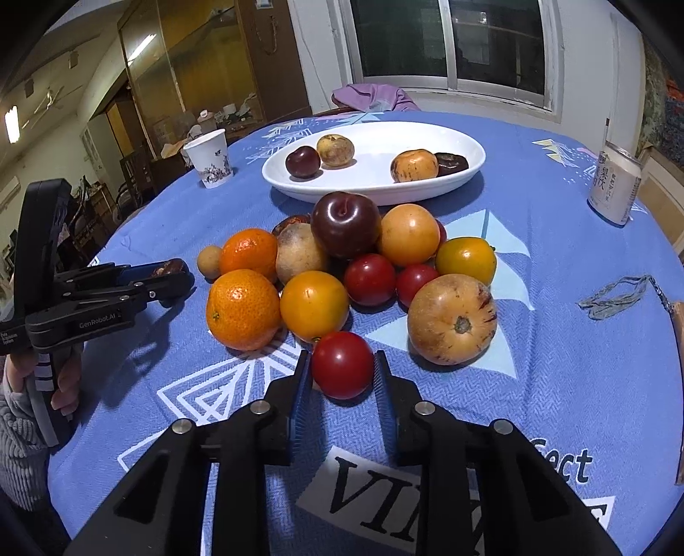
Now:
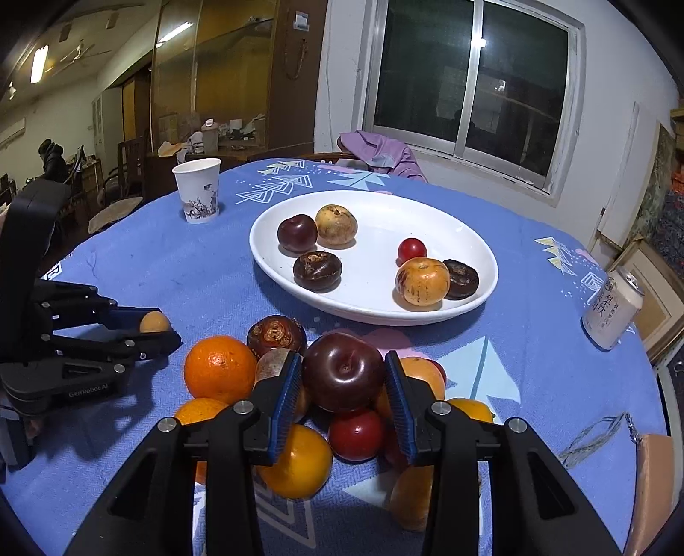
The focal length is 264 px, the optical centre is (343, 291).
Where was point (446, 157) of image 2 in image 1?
[442, 92]
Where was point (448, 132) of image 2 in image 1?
[438, 69]
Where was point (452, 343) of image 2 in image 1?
[453, 215]
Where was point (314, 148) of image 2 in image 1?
[312, 111]
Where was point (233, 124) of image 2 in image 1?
[227, 110]
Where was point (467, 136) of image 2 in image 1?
[456, 69]
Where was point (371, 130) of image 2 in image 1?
[362, 81]
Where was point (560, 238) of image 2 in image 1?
[559, 140]
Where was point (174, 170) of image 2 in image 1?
[185, 147]
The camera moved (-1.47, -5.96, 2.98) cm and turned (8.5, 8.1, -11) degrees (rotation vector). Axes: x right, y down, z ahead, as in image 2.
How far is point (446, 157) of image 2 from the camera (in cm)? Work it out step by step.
Match in image 1: (442, 92)
Lens distortion: too large to triangulate
Estimated depth ≈ 117.4 cm
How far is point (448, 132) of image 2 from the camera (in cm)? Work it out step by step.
Match in image 1: (438, 69)
Lens distortion: too large to triangulate
Estimated depth ≈ 115.6 cm
